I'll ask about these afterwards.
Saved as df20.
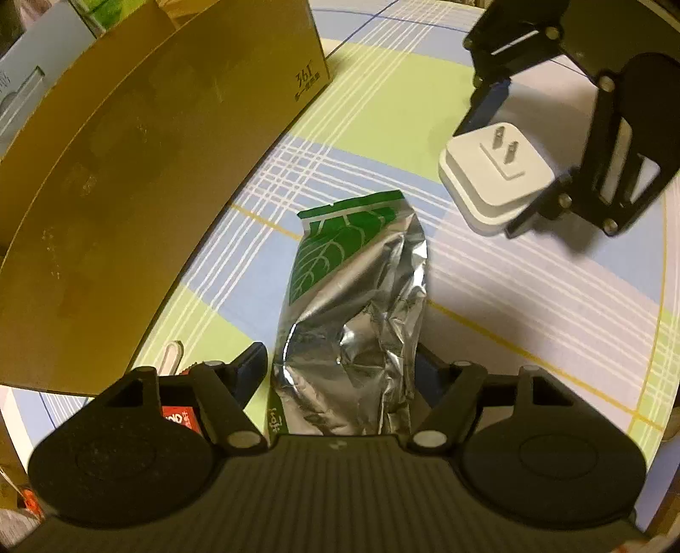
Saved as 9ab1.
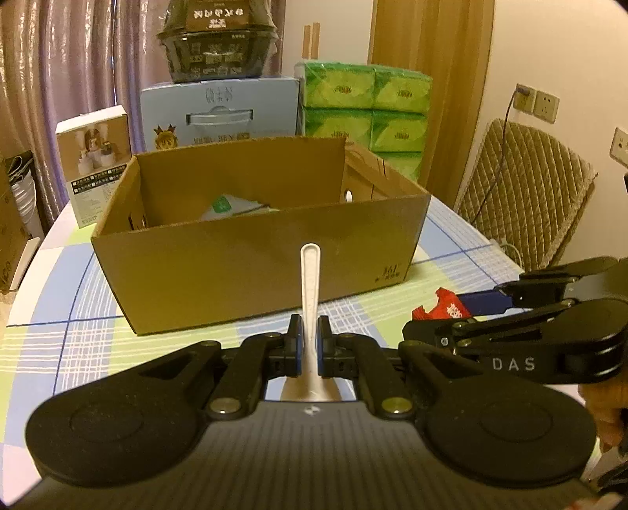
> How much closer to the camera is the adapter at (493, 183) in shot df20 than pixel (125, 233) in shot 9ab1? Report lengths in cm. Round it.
4 cm
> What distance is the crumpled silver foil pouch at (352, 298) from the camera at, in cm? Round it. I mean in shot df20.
12 cm
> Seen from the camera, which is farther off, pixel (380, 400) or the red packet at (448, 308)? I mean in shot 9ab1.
the red packet at (448, 308)
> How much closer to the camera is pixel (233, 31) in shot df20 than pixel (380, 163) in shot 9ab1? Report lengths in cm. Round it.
23 cm
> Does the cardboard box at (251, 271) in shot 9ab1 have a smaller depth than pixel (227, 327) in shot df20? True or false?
false
